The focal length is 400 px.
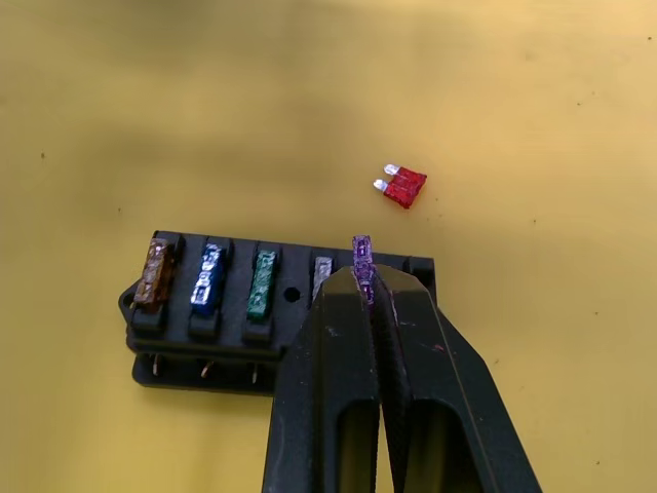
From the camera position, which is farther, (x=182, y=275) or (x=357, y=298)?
(x=182, y=275)

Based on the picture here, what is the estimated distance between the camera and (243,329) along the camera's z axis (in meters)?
0.11

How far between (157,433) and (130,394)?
0.046ft

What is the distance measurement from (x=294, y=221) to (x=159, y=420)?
7.8cm

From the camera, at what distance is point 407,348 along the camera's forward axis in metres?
0.07

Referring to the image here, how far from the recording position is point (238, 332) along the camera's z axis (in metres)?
0.11

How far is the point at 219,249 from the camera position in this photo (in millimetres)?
119

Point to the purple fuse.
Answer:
(361,255)

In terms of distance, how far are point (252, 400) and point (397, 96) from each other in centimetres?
14.4

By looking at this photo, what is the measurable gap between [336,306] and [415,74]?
6.28 inches

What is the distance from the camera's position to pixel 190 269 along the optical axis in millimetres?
119

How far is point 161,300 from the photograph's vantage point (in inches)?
4.36

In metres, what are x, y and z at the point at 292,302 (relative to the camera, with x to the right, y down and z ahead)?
(-0.010, 0.018, 0.118)

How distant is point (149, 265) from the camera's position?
112 mm

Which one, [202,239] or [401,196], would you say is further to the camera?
[401,196]

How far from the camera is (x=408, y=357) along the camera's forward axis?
0.211 feet

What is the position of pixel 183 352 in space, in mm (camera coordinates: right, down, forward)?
(-40, 31, 111)

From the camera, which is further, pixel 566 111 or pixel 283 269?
pixel 566 111
